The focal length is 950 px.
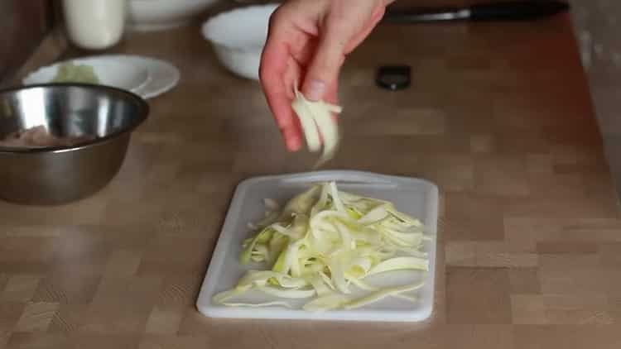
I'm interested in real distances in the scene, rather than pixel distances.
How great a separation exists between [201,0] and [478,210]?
92 cm

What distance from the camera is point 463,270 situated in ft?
3.61

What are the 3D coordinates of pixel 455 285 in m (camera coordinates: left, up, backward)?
(-0.16, -0.12, -1.07)

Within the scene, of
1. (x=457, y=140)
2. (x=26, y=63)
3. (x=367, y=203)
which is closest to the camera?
(x=367, y=203)

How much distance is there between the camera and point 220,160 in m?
1.40

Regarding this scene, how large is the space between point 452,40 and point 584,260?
2.57 feet

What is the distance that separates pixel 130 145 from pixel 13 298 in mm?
425

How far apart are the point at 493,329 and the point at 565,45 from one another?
90 cm

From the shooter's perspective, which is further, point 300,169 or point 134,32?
point 134,32

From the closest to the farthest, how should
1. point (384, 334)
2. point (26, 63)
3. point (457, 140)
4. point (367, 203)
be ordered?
point (384, 334) → point (367, 203) → point (457, 140) → point (26, 63)

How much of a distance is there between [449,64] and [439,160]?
0.38 m

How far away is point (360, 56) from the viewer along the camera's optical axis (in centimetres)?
175

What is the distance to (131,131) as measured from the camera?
1.26m

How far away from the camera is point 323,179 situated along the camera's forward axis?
1306mm

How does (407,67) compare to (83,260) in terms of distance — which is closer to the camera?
(83,260)

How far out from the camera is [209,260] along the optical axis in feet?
3.76

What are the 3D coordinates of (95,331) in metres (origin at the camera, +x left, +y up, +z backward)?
(0.23, -0.17, -1.02)

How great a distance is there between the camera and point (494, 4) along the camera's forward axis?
1.90 metres

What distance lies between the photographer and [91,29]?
70.7 inches

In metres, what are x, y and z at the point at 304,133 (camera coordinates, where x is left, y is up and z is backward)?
(0.01, 0.05, -1.17)

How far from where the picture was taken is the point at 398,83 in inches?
63.9

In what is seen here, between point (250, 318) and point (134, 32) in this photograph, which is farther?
point (134, 32)

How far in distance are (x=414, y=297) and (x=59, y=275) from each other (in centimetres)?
42
